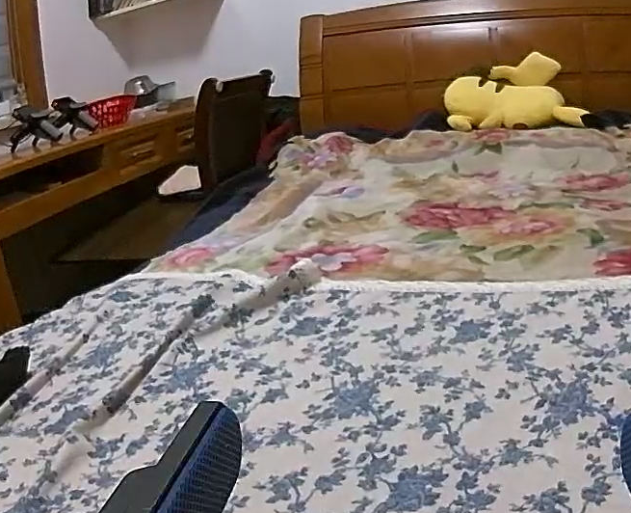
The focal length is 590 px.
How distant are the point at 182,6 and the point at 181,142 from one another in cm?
59.7

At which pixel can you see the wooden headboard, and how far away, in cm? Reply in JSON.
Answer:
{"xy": [494, 33], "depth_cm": 195.6}

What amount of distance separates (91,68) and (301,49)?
91.7 centimetres

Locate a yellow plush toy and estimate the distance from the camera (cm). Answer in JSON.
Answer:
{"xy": [509, 95], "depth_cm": 189.8}

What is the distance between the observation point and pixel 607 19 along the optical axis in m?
1.82

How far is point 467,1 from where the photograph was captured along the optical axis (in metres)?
1.98

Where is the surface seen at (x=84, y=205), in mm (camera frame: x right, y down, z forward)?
(-781, -164, 1886)

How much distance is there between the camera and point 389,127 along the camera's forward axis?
2.13 m

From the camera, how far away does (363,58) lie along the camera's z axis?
212.4cm

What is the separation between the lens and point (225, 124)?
5.912 feet

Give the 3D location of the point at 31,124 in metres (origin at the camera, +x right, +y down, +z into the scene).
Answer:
(-0.977, -0.429, 1.816)

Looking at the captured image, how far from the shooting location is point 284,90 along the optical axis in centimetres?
229.6

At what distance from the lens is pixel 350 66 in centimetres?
214.5

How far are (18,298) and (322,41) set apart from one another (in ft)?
4.62

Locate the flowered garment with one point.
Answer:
[436,370]

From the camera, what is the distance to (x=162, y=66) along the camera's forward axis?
245.8 centimetres

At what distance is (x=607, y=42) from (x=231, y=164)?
1.38m
